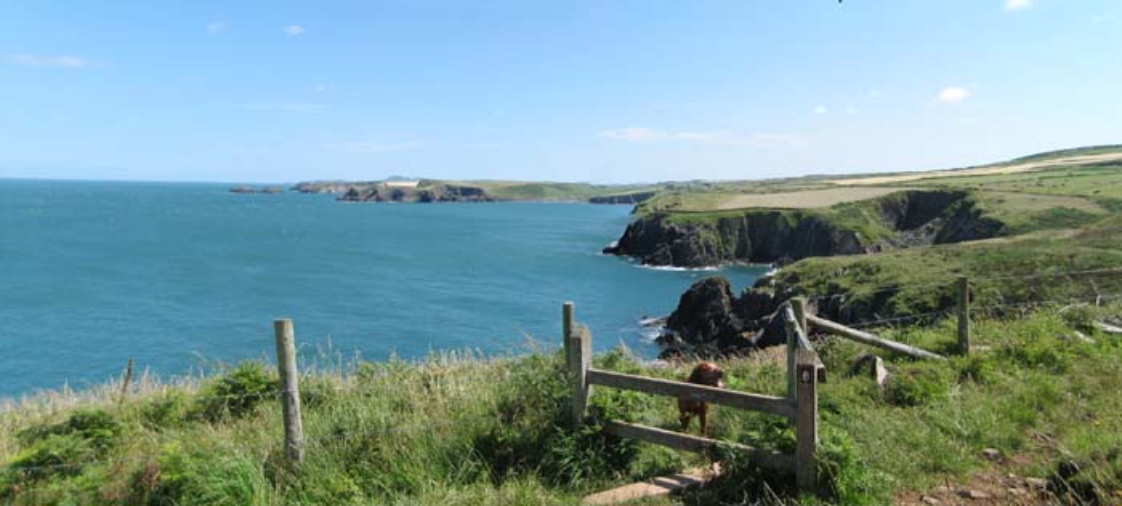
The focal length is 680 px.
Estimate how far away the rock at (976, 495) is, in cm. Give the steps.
Opposite edges: (958, 493), (990, 496)
Actual span ≈ 32.4 cm
Apparent span = √((990 - 958)² + (496 - 493)²) = 32 px
Distance = focal length × actual span / apparent span = 680 × 32.4 / 32 = 688.5 cm
